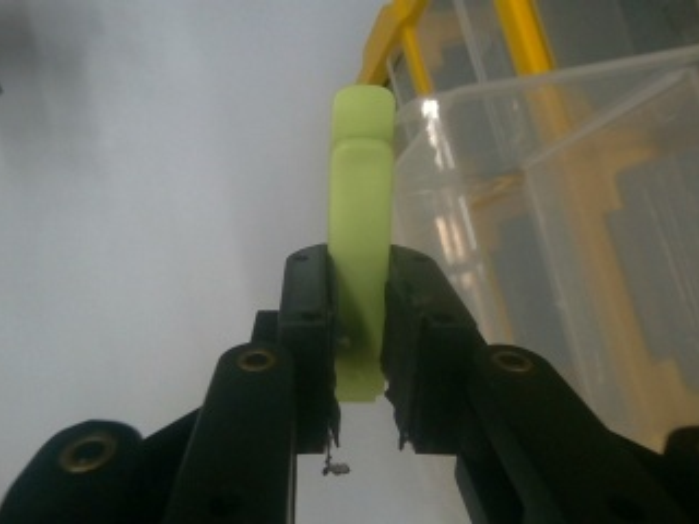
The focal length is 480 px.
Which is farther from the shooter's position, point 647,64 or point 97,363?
point 97,363

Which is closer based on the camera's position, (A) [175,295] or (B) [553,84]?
(B) [553,84]

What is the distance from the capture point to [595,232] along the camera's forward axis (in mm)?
200

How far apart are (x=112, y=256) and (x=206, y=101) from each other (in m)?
0.150

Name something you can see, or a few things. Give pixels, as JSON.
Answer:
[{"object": "clear plastic drawer", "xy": [601, 219]}]

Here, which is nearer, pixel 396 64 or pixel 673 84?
pixel 673 84

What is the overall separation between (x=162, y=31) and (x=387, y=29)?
8.04 inches

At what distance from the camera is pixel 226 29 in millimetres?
403

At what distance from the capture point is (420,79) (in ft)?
0.993

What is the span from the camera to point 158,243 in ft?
1.205

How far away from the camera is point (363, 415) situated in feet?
1.262

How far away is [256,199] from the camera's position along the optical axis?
15.30 inches

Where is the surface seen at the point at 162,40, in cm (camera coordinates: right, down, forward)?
(-15.9, -18.9, 39.0)

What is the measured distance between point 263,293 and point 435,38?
0.220 m

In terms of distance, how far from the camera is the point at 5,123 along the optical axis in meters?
0.354

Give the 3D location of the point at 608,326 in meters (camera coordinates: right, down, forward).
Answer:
(0.105, 0.026, 0.203)

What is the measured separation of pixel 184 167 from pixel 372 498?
1.005ft

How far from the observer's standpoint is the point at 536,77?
0.108 metres
